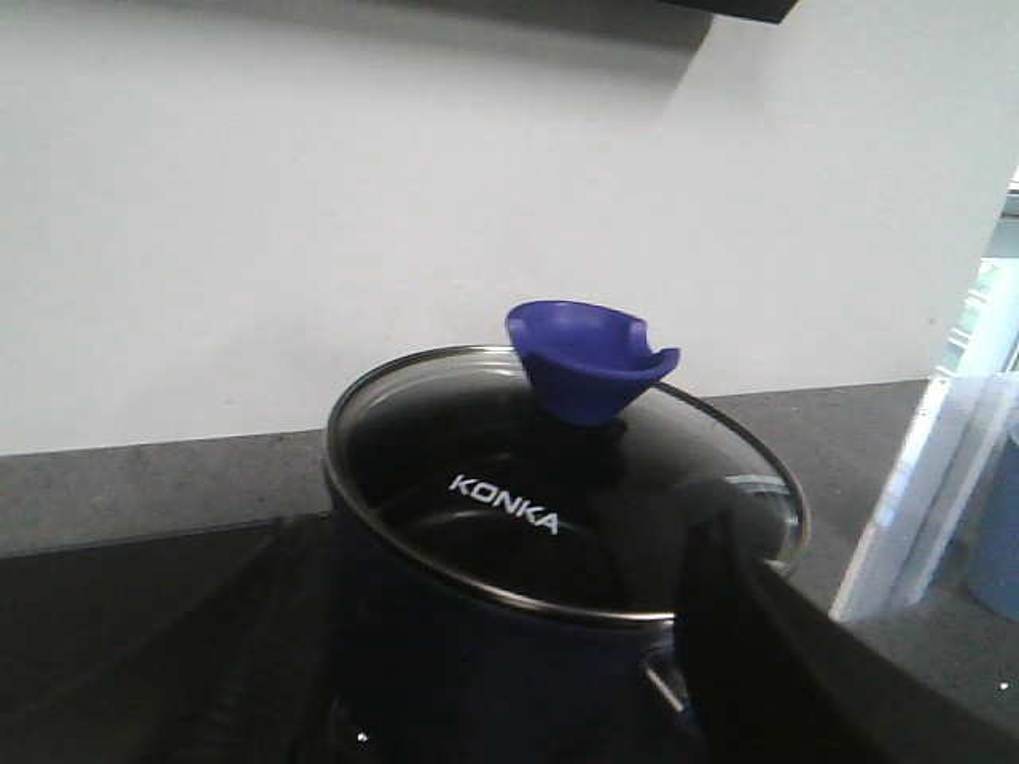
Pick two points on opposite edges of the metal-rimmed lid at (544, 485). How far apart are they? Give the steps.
Physical size ~ 16.1 cm
Opposite edges: (327, 434), (800, 545)
Size in pixels = sqrt((800 - 327)**2 + (545 - 434)**2) = 486 px
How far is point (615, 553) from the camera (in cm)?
22.8
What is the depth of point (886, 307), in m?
0.71
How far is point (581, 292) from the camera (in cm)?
58.0
